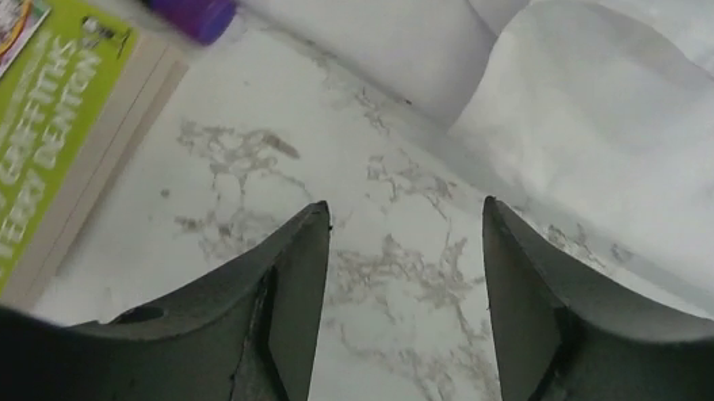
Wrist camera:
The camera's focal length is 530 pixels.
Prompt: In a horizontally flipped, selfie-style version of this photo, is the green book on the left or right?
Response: right

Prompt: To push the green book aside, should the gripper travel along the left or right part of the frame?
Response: left

